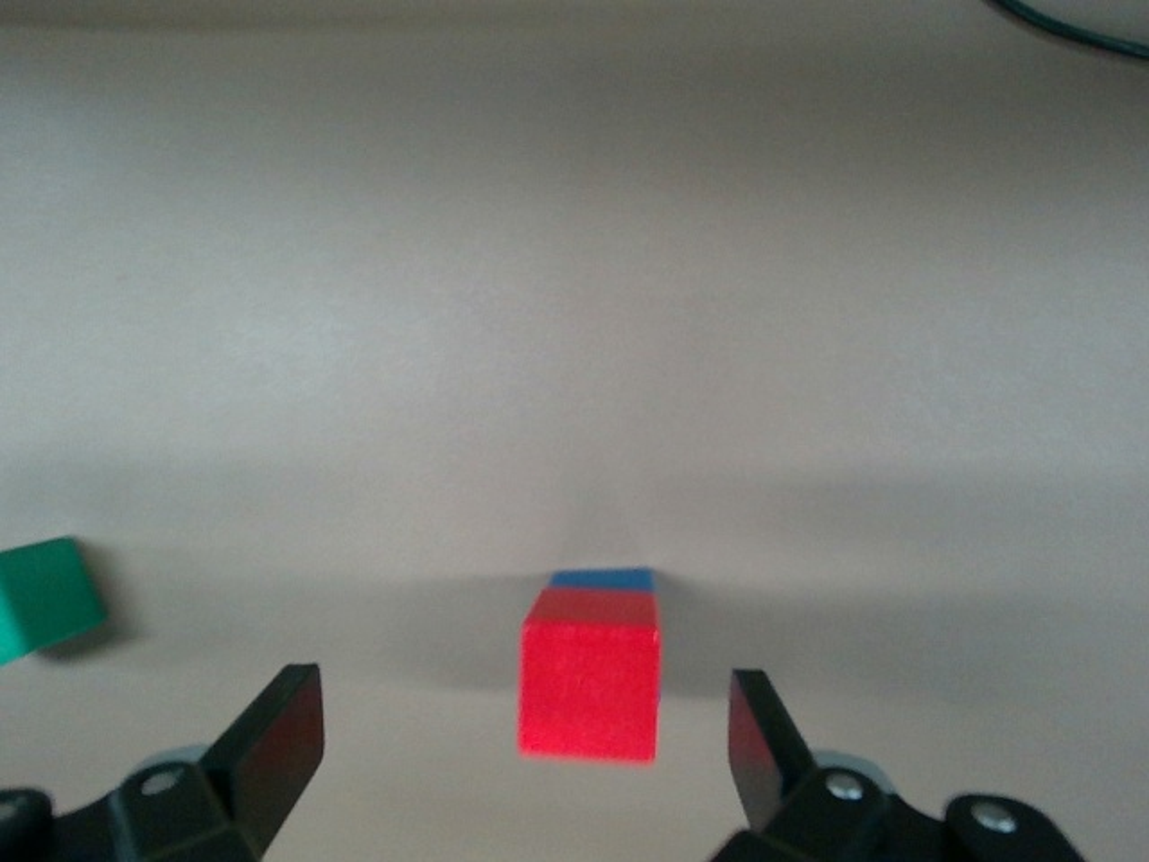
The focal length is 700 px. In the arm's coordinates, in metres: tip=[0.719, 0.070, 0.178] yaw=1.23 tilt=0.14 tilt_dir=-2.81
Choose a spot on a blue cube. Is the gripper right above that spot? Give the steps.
Blue cube: pixel (604, 580)
Where the gripper would land: (585, 553)
Gap right in the image ≈ 0.010 m
Gap up in the image ≈ -0.010 m
Image right, in the arm's axes = (cos(yaw), sin(yaw)) = (cos(1.23), sin(1.23)) = (0.334, 0.942)
Image up, in the arm's axes = (-sin(yaw), cos(yaw)) = (-0.942, 0.334)
Move = gap right × image right + gap up × image up = 0.010 × (0.334, 0.942) + (-0.010) × (-0.942, 0.334) = (0.013, 0.006) m
Target = tip + move = (0.719, 0.070) + (0.013, 0.006) = (0.732, 0.076) m
Distance to move = √(0.013² + 0.006²) = 0.014 m
Lined up (within 0.02 m)? 0.014 < 0.02, so yes
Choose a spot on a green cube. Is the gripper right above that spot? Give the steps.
Green cube: pixel (43, 598)
Where the gripper would land: (585, 553)
Gap right in the image ≈ -0.260 m
Gap up in the image ≈ -0.019 m
Image right, in the arm's axes = (cos(yaw), sin(yaw)) = (cos(1.23), sin(1.23)) = (0.334, 0.942)
Image up, in the arm's axes = (-sin(yaw), cos(yaw)) = (-0.942, 0.334)
Move = gap right × image right + gap up × image up = -0.260 × (0.334, 0.942) + (-0.019) × (-0.942, 0.334) = (-0.069, -0.251) m
Target = tip + move = (0.719, 0.070) + (-0.069, -0.251) = (0.650, -0.181) m
Distance to move = √((-0.069)² + (-0.251)²) = 0.260 m
Lined up (within 0.02 m)? 0.260 ≥ 0.02, so no
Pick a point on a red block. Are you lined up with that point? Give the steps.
Red block: pixel (591, 679)
Where the gripper would land: (585, 553)
Gap right in the image ≈ 0.008 m
Gap up in the image ≈ -0.031 m
Image right, in the arm's axes = (cos(yaw), sin(yaw)) = (cos(1.23), sin(1.23)) = (0.334, 0.942)
Image up, in the arm's axes = (-sin(yaw), cos(yaw)) = (-0.942, 0.334)
Move = gap right × image right + gap up × image up = 0.008 × (0.334, 0.942) + (-0.031) × (-0.942, 0.334) = (0.032, -0.003) m
Target = tip + move = (0.719, 0.070) + (0.032, -0.003) = (0.751, 0.067) m
Distance to move = √(0.032² + (-0.003)²) = 0.032 m
Lined up (within 0.02 m)? 0.032 ≥ 0.02, so no
